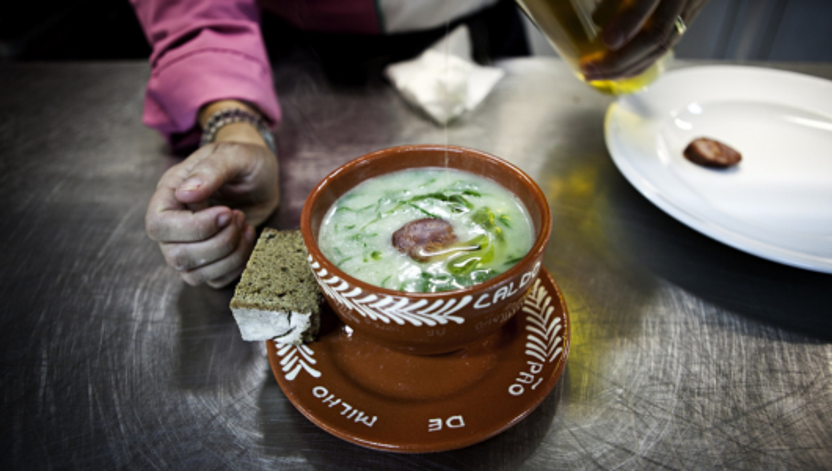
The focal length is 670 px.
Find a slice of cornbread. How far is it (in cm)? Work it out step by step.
Pixel: (278, 292)
Edges: (278, 231), (278, 343)
Size in pixels = 343 - 231 = 112 px
Real size ≈ 6.3 cm
Depth = focal length × real size / size in pixels = 670 × 6.3 / 112 = 37.7 cm
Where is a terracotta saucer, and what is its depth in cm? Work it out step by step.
Pixel: (427, 383)
Edges: (289, 399), (565, 358)
Size in pixels = √((565 - 289)² + (399 - 358)²) = 279 px
Real size ≈ 15.1 cm
Depth = focal length × real size / size in pixels = 670 × 15.1 / 279 = 36.3 cm
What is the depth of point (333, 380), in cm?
36.2
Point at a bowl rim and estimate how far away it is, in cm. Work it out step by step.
Pixel: (426, 295)
Edges: (300, 220), (548, 223)
Size in pixels = √((548 - 300)² + (223 - 220)²) = 248 px
Real size ≈ 12.6 cm
Depth = focal length × real size / size in pixels = 670 × 12.6 / 248 = 34.0 cm
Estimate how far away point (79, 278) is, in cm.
47.9
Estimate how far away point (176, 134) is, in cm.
62.3
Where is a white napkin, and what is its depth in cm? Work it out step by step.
Pixel: (445, 79)
Edges: (393, 83), (504, 73)
Size in pixels = √((504 - 393)² + (83 - 73)²) = 111 px
Real size ≈ 10.9 cm
Depth = focal length × real size / size in pixels = 670 × 10.9 / 111 = 65.8 cm
